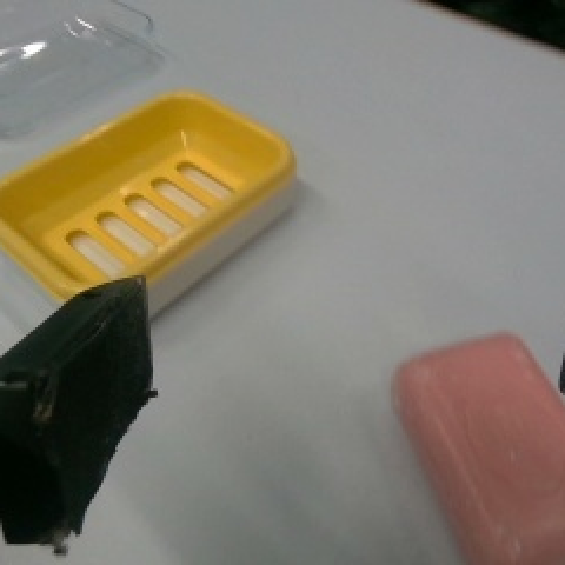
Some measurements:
Q: narrower than 20 cm, the yellow soap dish located at (154, 194)?
A: Yes.
Q: i need the depth for the yellow soap dish located at (154, 194)
Roughly is fine.
A: Around 26 cm.
Q: Let me know the depth of the pink soap bar located at (533, 497). Roughly is fine.
A: Estimated at 16 cm.
